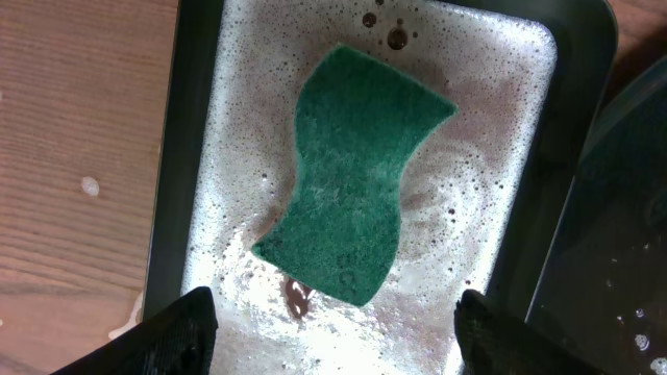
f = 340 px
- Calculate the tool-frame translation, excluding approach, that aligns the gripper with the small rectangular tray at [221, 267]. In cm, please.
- left 6.6cm / down 5.5cm
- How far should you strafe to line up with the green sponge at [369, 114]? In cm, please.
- right 1.6cm
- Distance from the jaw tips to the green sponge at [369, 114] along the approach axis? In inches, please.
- 3.4in
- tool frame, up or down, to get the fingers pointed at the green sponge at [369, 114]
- up
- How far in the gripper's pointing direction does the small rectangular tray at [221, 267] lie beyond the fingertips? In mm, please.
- 84mm
